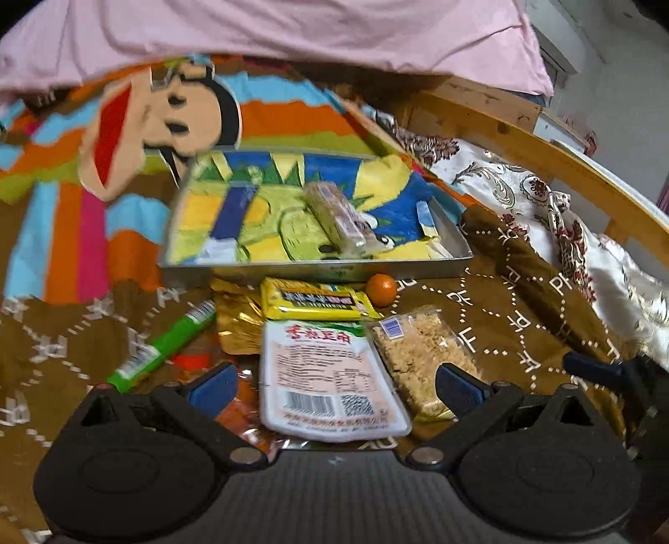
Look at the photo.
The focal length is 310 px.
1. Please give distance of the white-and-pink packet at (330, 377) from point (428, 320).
approximately 114 mm
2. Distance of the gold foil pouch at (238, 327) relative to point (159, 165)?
approximately 315 mm
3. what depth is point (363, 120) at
approximately 560 mm
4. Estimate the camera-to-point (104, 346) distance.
approximately 198 mm
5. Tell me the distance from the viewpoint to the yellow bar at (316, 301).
approximately 289 mm
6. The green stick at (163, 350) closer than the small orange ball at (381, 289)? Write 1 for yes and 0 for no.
1
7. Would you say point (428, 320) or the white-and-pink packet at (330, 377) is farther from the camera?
point (428, 320)
